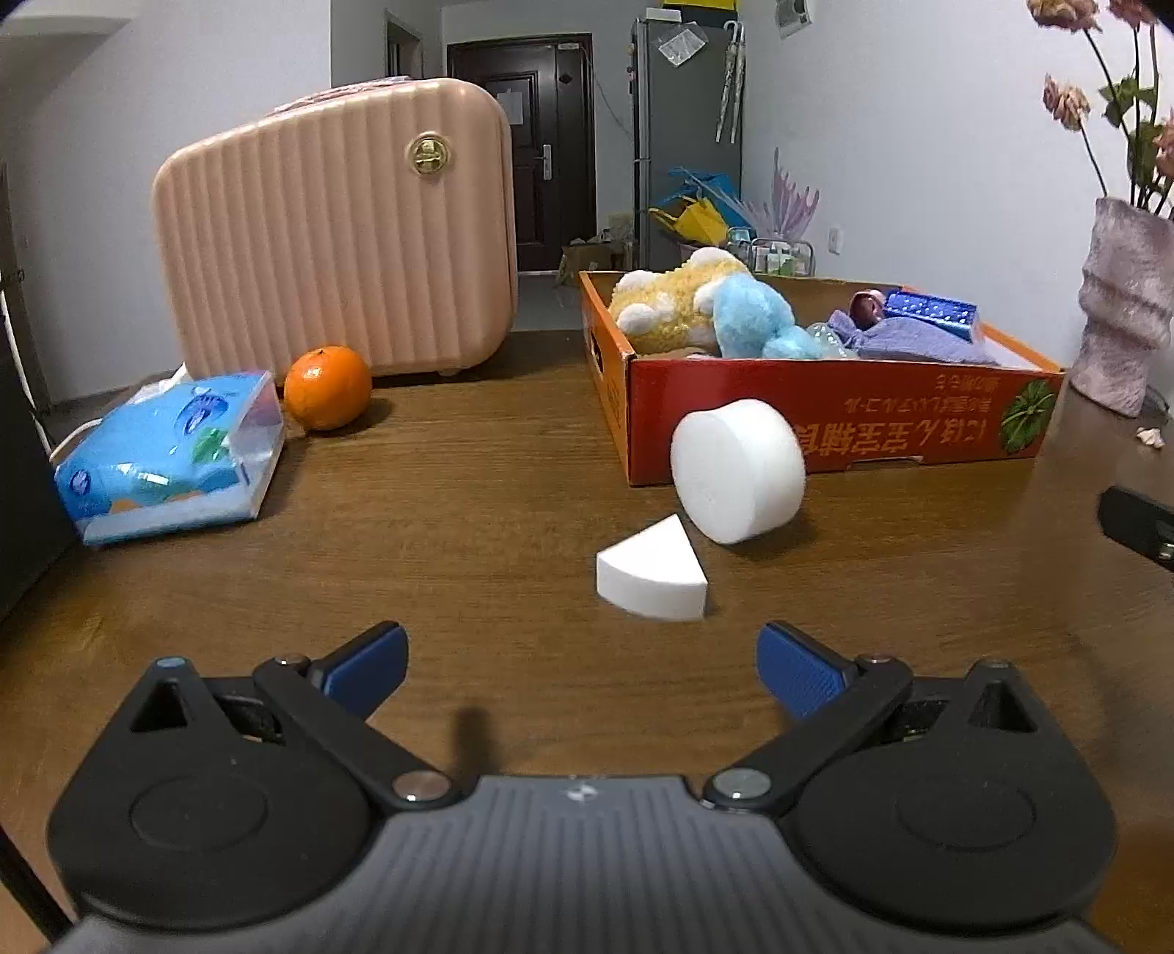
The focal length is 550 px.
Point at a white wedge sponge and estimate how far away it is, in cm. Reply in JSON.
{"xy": [651, 571], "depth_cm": 19.8}
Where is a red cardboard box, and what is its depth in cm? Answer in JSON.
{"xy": [844, 418], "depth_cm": 26.9}
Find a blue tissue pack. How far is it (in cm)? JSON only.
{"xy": [173, 459], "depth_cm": 23.0}
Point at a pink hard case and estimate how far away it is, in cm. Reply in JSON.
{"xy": [334, 235], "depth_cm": 33.6}
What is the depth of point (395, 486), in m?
0.29
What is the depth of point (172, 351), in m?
2.41
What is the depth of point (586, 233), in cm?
427.1
